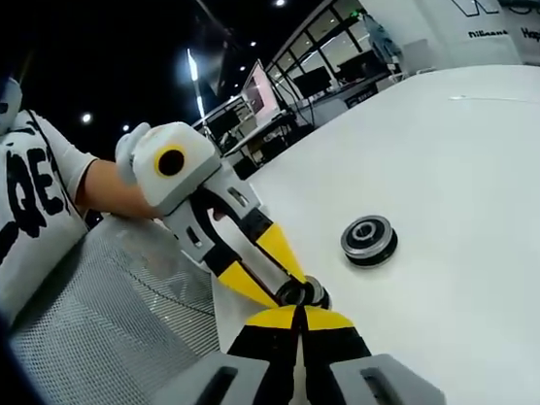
From the surface at (x=309, y=66) to the surface at (x=290, y=38) it is 70 cm.
The surface at (x=289, y=55) lies at roughly 319 cm from the camera.
As the crow flies, the surface at (x=335, y=48) to the surface at (x=289, y=55) is 99 cm.
In camera coordinates, the surface at (x=335, y=48) has a depth of 252 cm.
